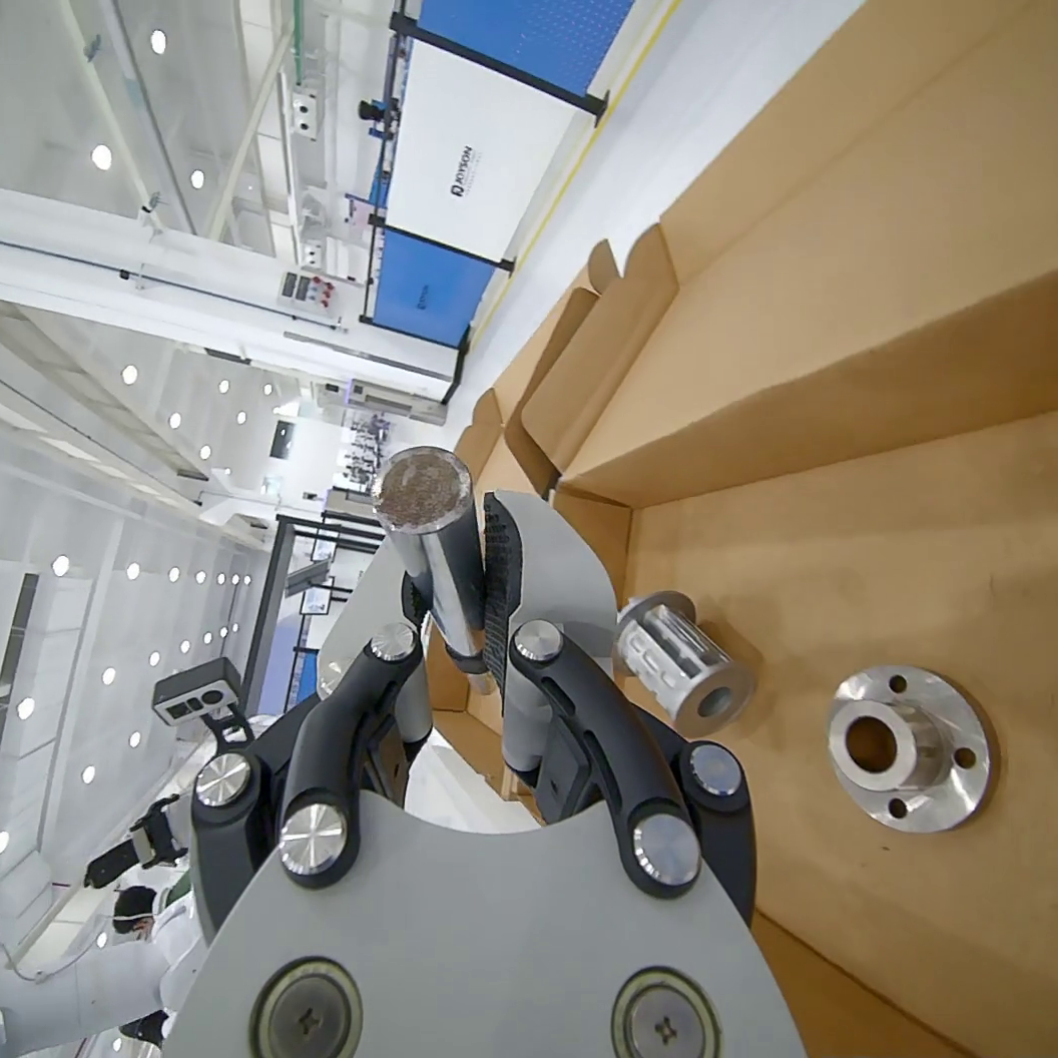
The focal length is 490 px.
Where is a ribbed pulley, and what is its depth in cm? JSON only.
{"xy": [684, 658], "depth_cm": 23.1}
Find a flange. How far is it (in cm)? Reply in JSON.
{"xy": [904, 747], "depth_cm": 15.0}
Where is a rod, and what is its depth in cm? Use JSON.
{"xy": [437, 585], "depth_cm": 10.1}
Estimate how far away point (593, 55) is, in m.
2.352
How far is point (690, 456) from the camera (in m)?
0.255
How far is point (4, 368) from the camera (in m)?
3.387
